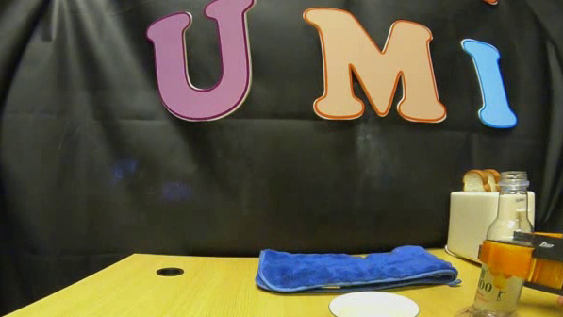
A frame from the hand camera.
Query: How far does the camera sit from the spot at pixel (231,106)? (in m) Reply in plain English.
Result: Depth: 0.595 m.
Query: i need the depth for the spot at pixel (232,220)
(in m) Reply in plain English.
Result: Depth: 0.635 m.
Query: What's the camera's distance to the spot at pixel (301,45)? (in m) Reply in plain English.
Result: 0.658 m, roughly.
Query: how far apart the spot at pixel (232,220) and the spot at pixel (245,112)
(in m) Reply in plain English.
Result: That's roughly 0.268 m.
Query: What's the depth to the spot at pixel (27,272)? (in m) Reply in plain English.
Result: Close to 0.446 m.
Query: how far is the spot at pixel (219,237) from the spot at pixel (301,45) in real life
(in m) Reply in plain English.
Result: Around 0.529 m, point to point.
